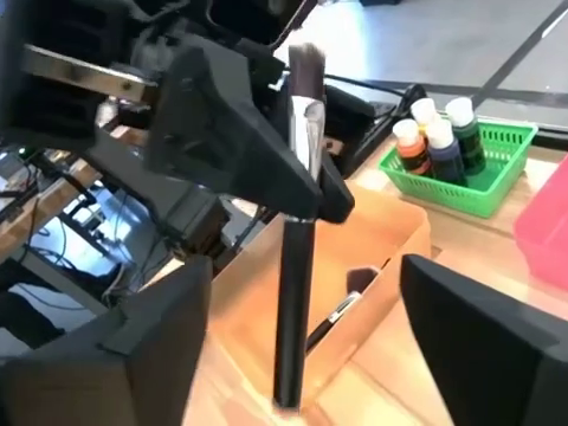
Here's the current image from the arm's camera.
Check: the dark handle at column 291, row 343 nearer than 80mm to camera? No.
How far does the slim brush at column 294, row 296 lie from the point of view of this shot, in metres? I'd say 0.134m.
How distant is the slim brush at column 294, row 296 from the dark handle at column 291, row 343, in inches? Around 0.7in, point to point.
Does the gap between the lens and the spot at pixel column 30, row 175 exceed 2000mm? No.
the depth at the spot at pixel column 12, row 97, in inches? Maybe 5.2in.
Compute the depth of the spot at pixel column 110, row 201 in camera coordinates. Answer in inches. The depth is 105.3in.
